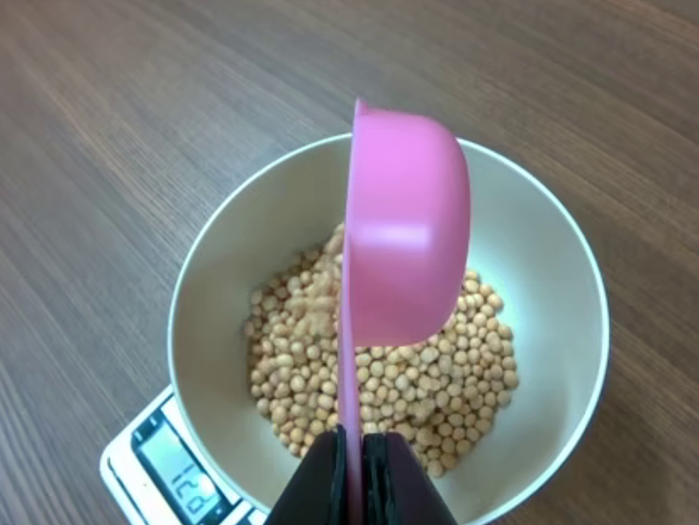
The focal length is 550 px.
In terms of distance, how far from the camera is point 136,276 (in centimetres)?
35.2

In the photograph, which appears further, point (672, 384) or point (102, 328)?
point (102, 328)

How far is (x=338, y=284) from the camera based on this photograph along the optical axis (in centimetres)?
27.4

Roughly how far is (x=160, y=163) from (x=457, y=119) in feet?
0.692

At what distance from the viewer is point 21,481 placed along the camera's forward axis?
0.302 meters

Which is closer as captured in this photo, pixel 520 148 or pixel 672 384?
pixel 672 384

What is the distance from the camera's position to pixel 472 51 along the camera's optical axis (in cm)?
40.2

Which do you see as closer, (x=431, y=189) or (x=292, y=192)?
(x=431, y=189)

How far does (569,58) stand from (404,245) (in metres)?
0.337

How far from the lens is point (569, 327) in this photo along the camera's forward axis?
217mm

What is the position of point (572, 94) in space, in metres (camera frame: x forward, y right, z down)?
(0.372, 0.153, -0.116)

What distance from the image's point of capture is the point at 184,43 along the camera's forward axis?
17.76 inches

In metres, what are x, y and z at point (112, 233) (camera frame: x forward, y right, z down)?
(0.371, -0.158, -0.019)

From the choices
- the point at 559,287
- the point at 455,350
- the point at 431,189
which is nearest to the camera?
the point at 431,189

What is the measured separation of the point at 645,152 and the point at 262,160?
0.252 meters

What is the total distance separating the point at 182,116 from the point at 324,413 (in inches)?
10.50

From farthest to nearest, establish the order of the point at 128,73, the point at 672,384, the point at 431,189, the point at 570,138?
the point at 128,73 → the point at 570,138 → the point at 672,384 → the point at 431,189

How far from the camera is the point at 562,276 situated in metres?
0.222

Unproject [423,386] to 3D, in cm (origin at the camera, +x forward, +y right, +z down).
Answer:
(24.9, 3.3, 5.6)

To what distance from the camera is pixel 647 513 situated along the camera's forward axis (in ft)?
0.829

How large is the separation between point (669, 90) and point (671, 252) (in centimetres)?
12.5

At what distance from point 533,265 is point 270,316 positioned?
0.125 m

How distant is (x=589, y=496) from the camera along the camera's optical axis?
25.9 cm
